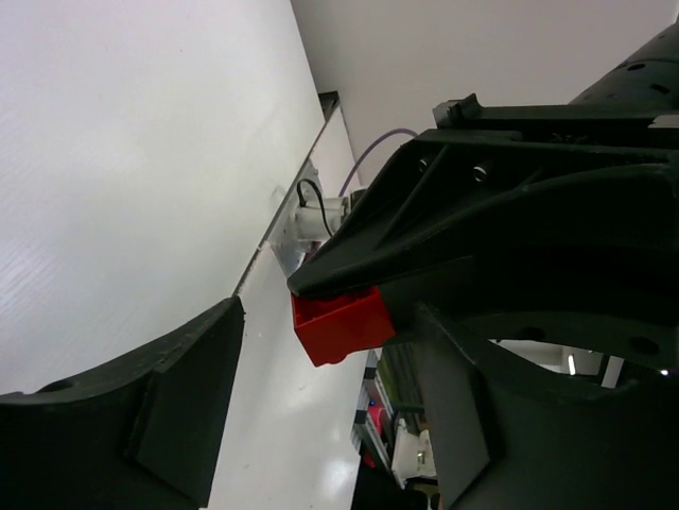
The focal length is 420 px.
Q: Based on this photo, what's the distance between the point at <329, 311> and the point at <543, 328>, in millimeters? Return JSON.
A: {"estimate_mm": 74}
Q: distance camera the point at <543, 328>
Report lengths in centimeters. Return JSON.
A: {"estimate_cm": 14.2}
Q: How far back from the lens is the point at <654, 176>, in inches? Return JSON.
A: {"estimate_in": 3.8}
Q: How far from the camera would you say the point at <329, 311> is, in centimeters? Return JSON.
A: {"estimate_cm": 14.7}
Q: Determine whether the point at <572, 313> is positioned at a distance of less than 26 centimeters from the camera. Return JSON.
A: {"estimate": true}
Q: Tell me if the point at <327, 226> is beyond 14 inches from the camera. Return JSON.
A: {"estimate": true}
